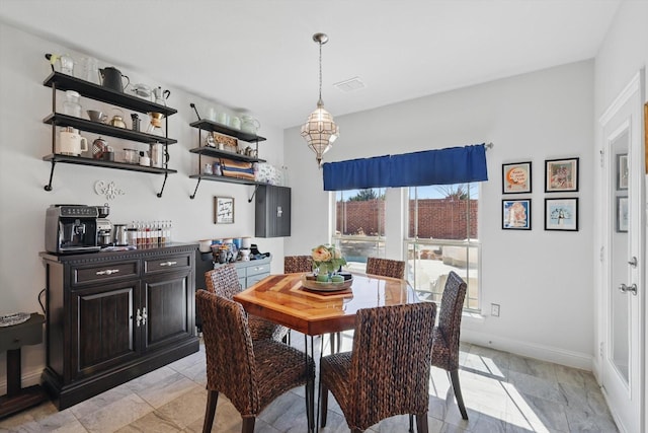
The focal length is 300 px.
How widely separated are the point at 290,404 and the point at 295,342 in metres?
1.06

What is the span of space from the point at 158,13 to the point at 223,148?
169 cm

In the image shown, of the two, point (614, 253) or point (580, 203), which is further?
point (580, 203)

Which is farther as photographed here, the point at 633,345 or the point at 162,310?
the point at 162,310

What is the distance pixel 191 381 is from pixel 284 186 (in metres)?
2.99

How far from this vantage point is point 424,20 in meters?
2.22

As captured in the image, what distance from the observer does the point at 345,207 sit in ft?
14.4

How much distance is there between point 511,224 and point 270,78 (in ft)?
9.59

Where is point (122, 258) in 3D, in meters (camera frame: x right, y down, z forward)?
(-1.68, 0.35, 2.51)

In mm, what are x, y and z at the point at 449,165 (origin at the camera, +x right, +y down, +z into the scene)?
(1393, -564, 3361)

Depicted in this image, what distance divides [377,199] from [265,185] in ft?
5.21

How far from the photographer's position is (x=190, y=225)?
3609 mm

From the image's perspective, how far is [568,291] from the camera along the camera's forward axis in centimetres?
284

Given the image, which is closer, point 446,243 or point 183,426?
point 183,426

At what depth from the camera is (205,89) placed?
11.3 feet

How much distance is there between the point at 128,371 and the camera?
2541 mm

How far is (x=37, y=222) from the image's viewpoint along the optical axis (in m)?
2.46

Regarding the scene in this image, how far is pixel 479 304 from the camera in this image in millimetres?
3309

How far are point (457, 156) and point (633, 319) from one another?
2010 mm

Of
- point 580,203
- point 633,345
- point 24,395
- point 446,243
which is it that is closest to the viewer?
point 633,345

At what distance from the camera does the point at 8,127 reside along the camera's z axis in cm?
233

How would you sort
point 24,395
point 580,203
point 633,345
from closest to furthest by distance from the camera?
1. point 633,345
2. point 24,395
3. point 580,203

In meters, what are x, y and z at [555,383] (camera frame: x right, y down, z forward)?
(1.92, 1.39, 2.51)
